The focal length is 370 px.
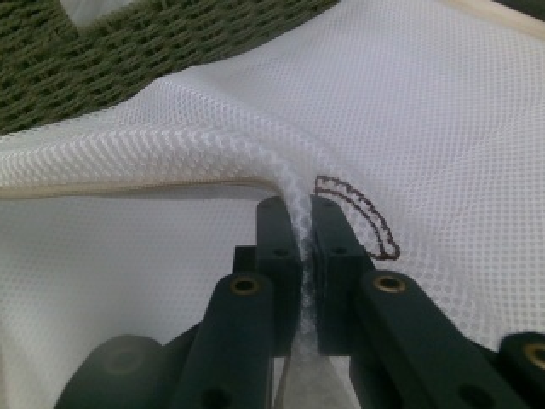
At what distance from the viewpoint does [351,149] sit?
238mm

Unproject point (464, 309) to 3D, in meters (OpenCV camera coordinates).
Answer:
(0.081, 0.044, 0.158)

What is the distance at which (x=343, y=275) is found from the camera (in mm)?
78

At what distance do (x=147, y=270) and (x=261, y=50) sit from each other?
20.2 cm

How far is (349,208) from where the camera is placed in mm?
168

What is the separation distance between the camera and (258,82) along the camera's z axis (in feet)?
0.923

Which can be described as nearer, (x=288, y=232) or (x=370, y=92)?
(x=288, y=232)

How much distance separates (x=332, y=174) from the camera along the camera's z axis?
17.2 centimetres

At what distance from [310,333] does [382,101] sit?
0.212m

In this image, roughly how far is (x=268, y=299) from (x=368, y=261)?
25 mm

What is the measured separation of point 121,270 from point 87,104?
0.137m

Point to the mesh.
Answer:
(244, 154)

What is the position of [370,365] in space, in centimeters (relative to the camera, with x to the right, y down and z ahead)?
(1.8, 3.0, 6.9)

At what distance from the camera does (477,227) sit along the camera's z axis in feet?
0.649

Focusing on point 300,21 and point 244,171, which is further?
point 300,21

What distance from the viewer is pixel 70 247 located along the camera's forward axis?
202mm

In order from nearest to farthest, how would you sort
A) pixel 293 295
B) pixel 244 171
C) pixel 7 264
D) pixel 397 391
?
pixel 397 391 < pixel 293 295 < pixel 244 171 < pixel 7 264

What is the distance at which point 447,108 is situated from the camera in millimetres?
248
